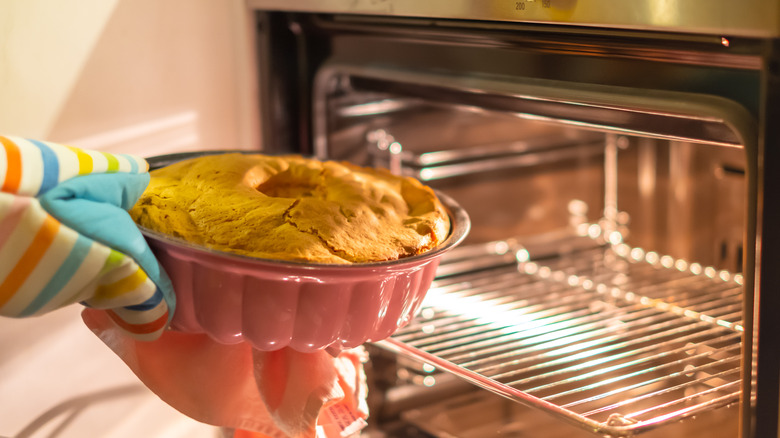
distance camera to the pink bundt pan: 86 centimeters
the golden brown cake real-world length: 24 centimeters
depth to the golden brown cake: 90 centimeters
